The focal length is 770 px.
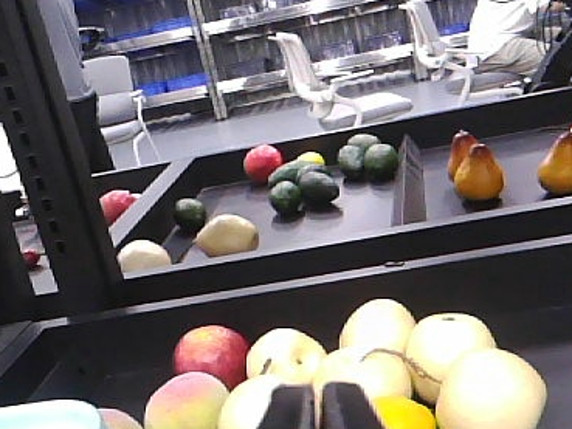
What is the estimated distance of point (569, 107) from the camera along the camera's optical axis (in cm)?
151.4

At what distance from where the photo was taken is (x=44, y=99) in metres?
0.85

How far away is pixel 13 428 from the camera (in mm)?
479

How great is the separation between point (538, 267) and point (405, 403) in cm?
28.1

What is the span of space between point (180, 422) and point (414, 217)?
558 mm

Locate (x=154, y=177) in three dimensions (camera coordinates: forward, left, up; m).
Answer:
(1.643, 0.280, 0.077)

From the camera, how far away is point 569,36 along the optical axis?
7.777 ft

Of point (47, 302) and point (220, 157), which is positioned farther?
point (220, 157)

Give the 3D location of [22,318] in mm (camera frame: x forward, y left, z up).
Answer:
(948, 322, -128)

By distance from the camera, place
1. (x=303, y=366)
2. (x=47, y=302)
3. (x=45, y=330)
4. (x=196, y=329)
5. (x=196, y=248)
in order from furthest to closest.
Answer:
(x=196, y=248)
(x=47, y=302)
(x=45, y=330)
(x=196, y=329)
(x=303, y=366)

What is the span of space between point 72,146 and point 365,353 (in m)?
0.44

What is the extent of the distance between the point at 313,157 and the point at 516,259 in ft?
2.51

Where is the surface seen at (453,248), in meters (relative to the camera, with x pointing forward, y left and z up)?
(0.900, -0.197, -0.041)

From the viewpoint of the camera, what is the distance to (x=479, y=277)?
0.79m

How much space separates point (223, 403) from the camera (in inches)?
26.08

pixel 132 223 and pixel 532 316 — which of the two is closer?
pixel 532 316

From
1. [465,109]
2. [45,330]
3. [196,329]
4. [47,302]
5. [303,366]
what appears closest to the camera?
[303,366]

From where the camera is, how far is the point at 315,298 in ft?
2.68

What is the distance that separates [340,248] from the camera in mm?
911

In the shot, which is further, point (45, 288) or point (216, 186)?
point (216, 186)

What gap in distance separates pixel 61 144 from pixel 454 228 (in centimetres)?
45.6

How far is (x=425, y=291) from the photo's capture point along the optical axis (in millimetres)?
803

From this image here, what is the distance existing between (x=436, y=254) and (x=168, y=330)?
324mm
